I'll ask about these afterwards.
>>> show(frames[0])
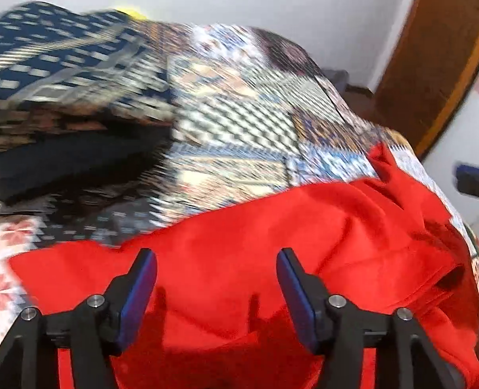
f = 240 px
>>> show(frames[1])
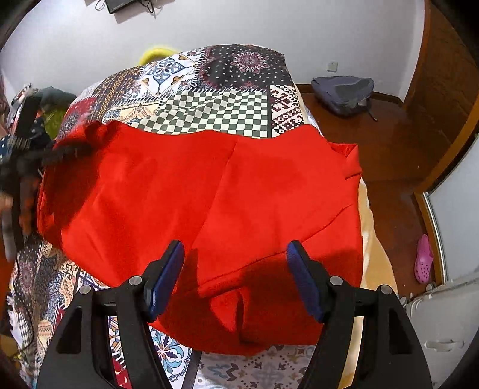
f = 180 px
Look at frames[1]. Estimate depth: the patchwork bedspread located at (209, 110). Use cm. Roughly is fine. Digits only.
34

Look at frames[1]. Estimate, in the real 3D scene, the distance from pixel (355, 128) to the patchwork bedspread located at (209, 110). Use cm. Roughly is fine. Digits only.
108

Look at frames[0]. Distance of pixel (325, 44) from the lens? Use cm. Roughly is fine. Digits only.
148

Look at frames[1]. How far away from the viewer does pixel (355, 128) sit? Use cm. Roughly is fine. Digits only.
94

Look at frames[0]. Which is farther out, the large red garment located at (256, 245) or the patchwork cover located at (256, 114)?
patchwork cover

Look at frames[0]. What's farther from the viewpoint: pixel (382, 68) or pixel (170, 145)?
pixel (382, 68)

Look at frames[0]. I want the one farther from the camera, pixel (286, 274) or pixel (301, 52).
pixel (301, 52)

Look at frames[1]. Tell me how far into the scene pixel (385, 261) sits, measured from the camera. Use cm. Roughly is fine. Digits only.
15

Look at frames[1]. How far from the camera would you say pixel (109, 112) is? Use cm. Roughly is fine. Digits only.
37

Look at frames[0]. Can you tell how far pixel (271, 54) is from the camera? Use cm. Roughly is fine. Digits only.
61

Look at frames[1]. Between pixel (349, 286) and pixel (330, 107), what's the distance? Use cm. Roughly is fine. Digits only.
123

